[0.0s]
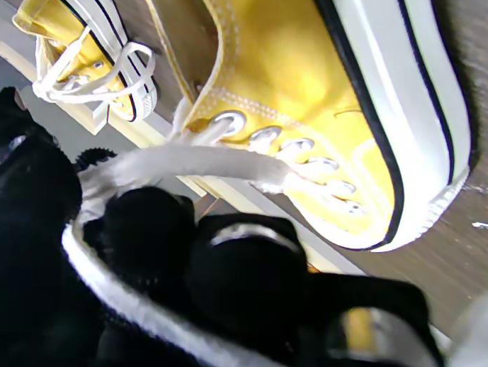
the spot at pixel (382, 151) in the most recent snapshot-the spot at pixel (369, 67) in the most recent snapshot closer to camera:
the spot at pixel (369, 67) in the most recent snapshot
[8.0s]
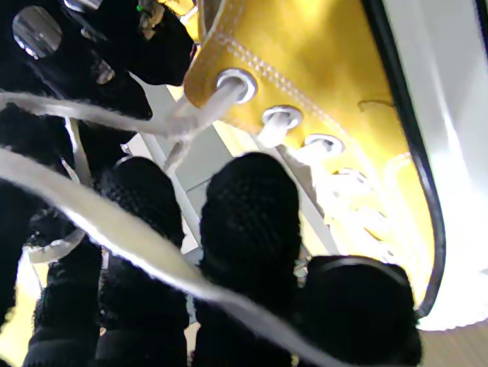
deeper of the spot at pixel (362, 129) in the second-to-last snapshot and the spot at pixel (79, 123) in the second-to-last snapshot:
the spot at pixel (79, 123) in the second-to-last snapshot
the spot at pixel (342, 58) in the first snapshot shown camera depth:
11 centimeters
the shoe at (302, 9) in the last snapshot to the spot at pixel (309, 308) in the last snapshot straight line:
7 centimeters
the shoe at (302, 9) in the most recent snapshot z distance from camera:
9 centimeters
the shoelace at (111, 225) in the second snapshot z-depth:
8 centimeters
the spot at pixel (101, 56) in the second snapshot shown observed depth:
11 centimeters
